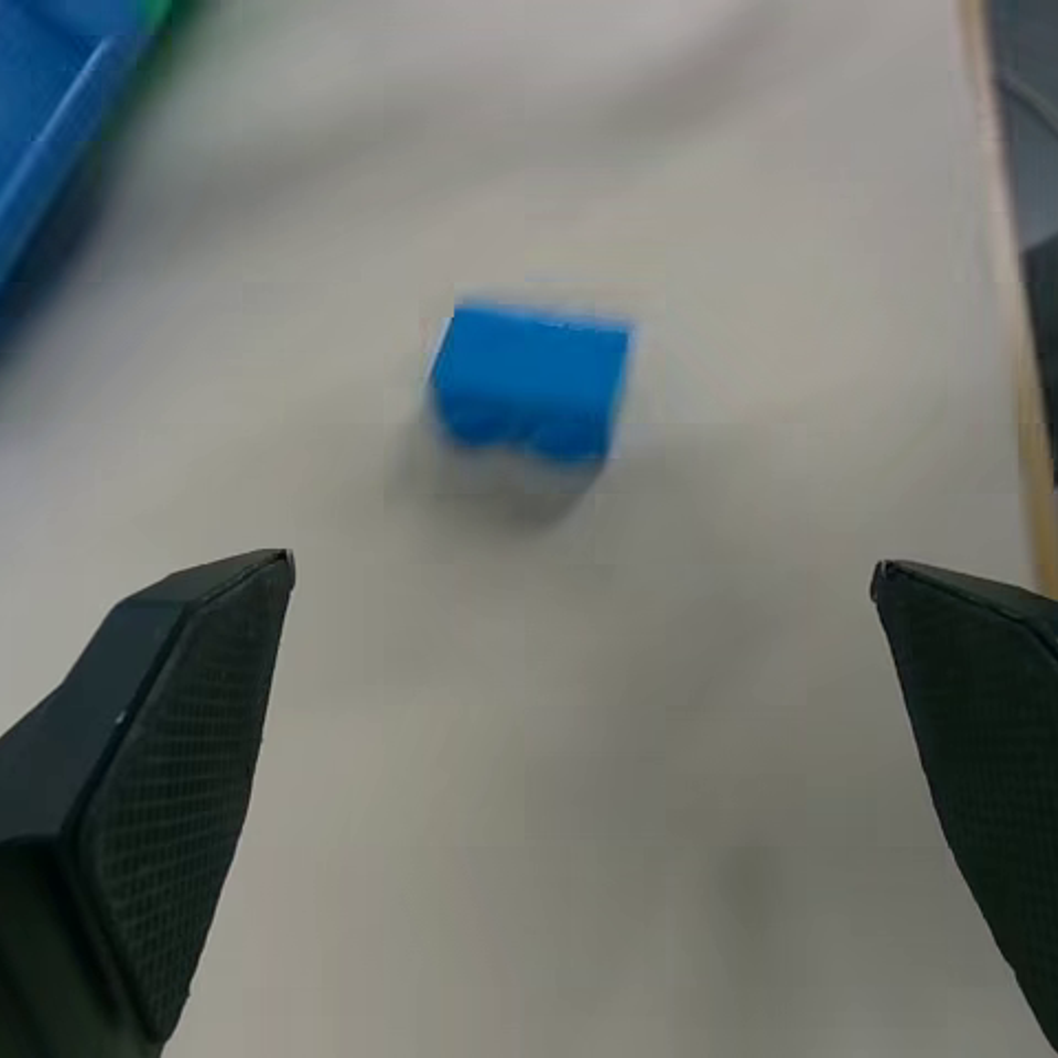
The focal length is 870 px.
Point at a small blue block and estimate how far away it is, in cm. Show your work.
Pixel: (527, 380)
Edges: (432, 370), (618, 396)
Size in pixels = sqrt((618 - 432)^2 + (396 - 370)^2) = 188 px
Real size ≈ 3.4 cm
Depth = focal length * real size / size in pixels = 870 * 3.4 / 188 = 15.7 cm
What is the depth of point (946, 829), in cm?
8.7
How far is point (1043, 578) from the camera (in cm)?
13.6
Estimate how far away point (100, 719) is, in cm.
6.3
